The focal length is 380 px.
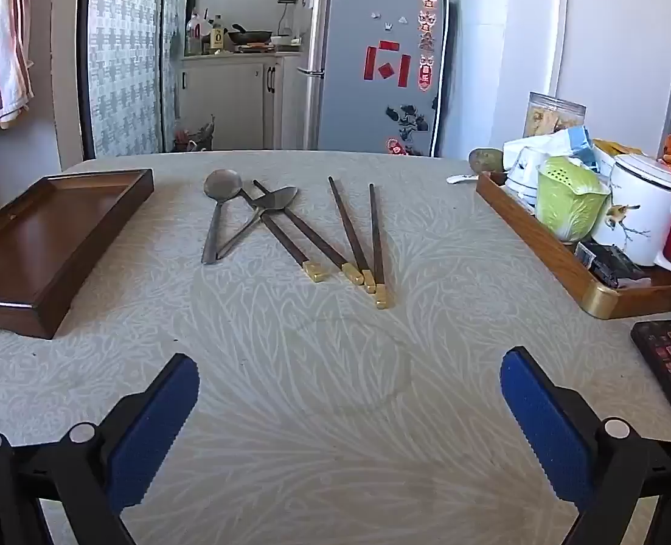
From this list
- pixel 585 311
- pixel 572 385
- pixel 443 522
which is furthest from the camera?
pixel 585 311

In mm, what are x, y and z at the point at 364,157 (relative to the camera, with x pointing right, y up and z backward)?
(47, 190, -599)

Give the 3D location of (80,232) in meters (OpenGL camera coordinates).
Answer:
(-0.262, 0.036, -0.317)

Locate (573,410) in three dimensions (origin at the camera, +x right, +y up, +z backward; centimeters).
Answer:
(5.6, -3.4, -7.2)

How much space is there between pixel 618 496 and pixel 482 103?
3.458 ft

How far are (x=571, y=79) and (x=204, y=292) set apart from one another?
3.622ft

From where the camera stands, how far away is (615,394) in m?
0.189

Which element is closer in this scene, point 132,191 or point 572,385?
point 572,385

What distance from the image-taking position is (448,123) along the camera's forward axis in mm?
1083

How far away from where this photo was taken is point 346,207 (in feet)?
1.364

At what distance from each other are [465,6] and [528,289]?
1.012 meters

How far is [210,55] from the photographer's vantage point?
75.80 inches

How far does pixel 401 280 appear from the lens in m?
0.298

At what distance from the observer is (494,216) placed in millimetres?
423

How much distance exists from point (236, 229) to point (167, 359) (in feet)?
0.574

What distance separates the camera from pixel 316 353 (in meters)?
0.226

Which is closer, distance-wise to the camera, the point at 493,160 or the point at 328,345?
the point at 328,345

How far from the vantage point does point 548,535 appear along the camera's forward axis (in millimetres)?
120

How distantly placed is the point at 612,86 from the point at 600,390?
3.782 ft

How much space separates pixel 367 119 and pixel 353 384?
98.6cm

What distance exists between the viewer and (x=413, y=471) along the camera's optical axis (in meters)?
0.159

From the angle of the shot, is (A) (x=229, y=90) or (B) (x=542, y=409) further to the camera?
(A) (x=229, y=90)

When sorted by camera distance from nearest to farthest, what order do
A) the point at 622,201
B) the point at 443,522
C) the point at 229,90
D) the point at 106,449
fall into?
the point at 106,449 < the point at 443,522 < the point at 622,201 < the point at 229,90
